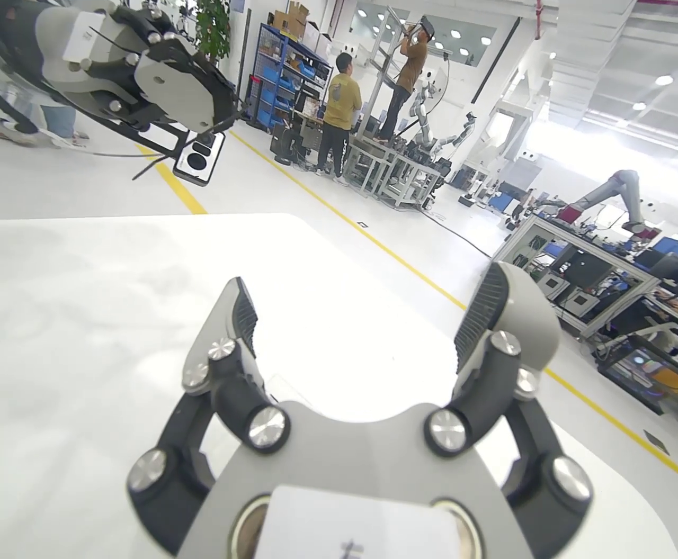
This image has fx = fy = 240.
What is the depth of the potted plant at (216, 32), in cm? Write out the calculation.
True size ≈ 58.2 cm
Endpoints: (196, 32), (230, 32)
Size in the image = 230 - 196 = 34 px
Distance from the camera = focal length × true size / size in the image = 240 × 58.2 / 34 = 410.8 cm
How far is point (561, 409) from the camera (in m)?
1.558
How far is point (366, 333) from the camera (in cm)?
46.6
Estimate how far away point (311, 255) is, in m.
0.613
